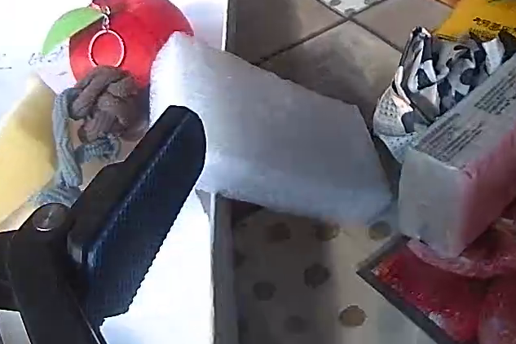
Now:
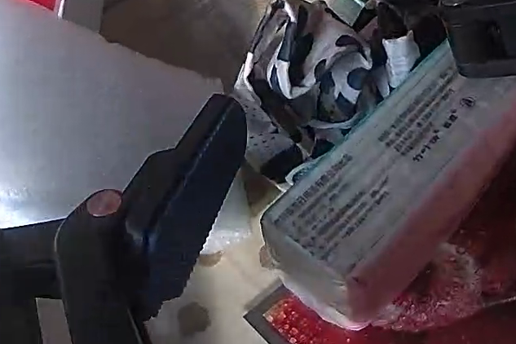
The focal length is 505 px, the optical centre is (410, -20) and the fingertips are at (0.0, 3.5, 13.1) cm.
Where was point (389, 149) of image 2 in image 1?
[481, 110]
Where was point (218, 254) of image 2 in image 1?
[337, 231]
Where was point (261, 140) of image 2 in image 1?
[392, 140]
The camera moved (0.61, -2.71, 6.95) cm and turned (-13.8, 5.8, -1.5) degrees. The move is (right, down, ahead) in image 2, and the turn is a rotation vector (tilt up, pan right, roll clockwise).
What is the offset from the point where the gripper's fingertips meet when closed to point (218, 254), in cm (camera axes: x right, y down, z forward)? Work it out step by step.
In image 1: (337, 231)
Lens distortion: too large to triangulate
Estimated depth ≈ 12.1 cm
Right of the camera ≈ -5.5 cm
Down from the camera ≈ 7.8 cm
From the fingertips = (right, down, depth) - fingertips = (-5.5, 7.8, 12.1) - (0.0, 3.5, 13.1) = (-5.5, 4.3, -1.0) cm
Is that point where the fingertips would close? no
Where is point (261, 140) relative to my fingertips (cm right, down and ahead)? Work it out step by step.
In image 1: (392, 140)
Lens distortion: noticeable, but triangulation still works here
With the camera's turn undone = (392, 140) rotated by (13.8, -5.8, 1.5) degrees = (340, 13)
Disparity in y = 13 - 140 = -127 px
Pixels from centre = 13 - (-20) = 33 px
Depth = (focal length × move down - pixels from centre × move ahead) / disparity = (505 × (-2.71) - 33 × 6.95) / (-127) = (-1368.55 - 229.35) / (-127) = -1597.9 / (-127) = 12.6 cm
Right of the camera ≈ -4.0 cm
Down from the camera ≈ 4.3 cm
From the fingertips = (right, down, depth) - fingertips = (-4.0, 4.3, 12.6) - (0.0, 3.5, 13.1) = (-4.0, 0.8, -0.5) cm
Is that point where the fingertips would close? maybe
